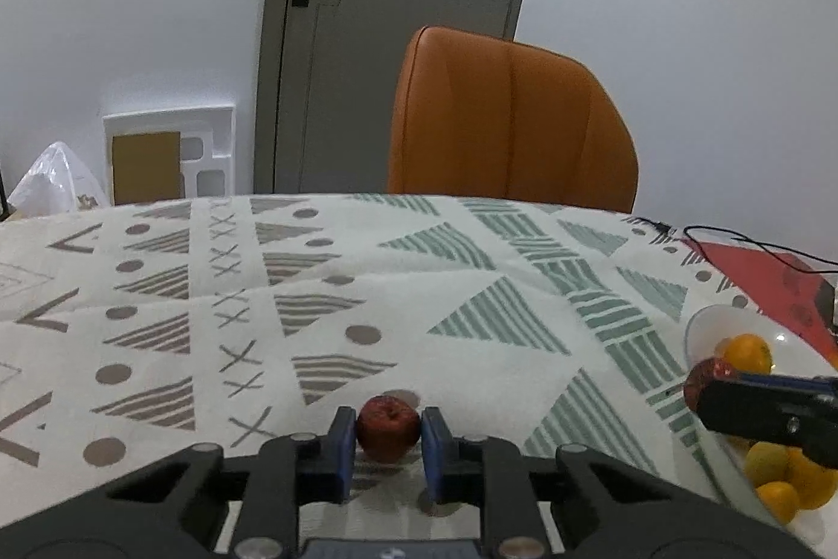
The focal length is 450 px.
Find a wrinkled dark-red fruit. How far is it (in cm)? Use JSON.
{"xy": [388, 426], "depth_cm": 14.2}
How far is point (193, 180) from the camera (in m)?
1.41
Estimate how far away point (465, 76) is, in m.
0.57
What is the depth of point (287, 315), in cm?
23.1
